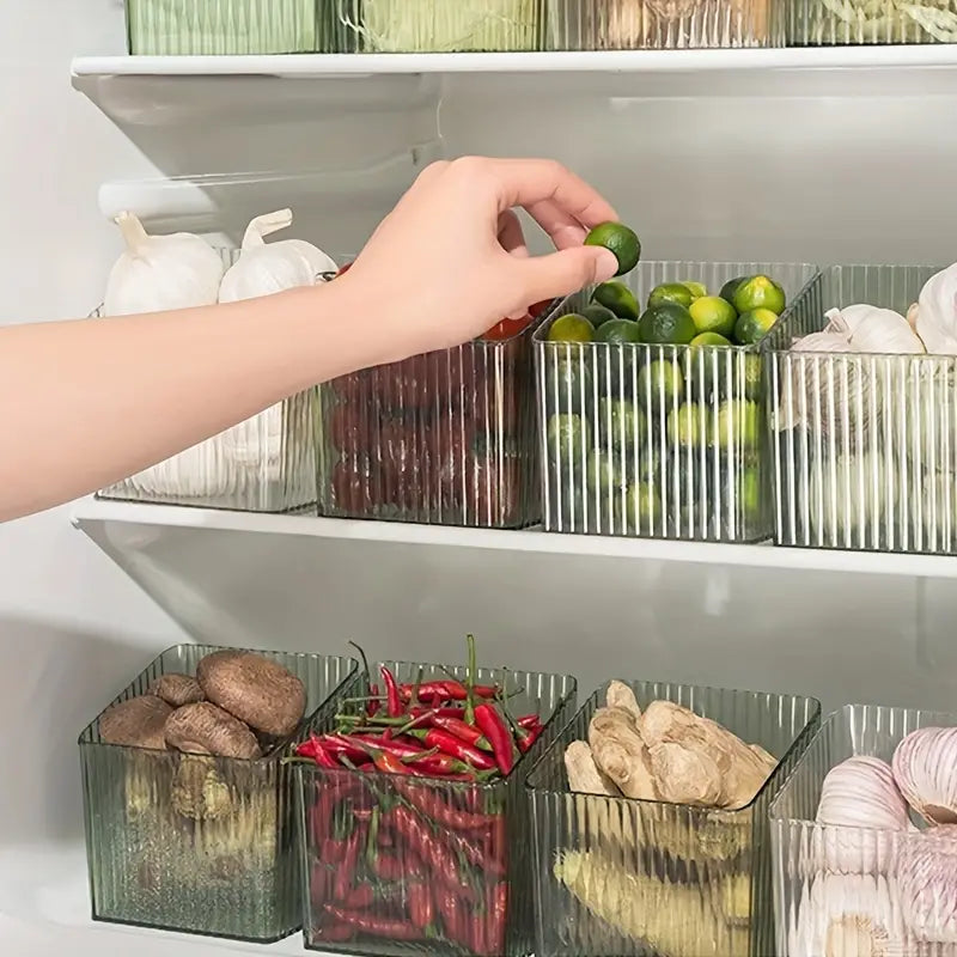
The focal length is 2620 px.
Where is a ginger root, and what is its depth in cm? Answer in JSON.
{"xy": [621, 753], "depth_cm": 129.9}
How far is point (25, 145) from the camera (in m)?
1.366
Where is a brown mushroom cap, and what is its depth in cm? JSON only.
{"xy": [254, 690], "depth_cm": 140.1}
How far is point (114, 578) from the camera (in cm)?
148.5
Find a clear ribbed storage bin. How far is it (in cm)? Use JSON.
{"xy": [199, 822], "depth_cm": 136.7}
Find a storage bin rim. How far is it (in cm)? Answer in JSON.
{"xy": [666, 803], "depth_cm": 126.6}
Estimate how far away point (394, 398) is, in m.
1.330
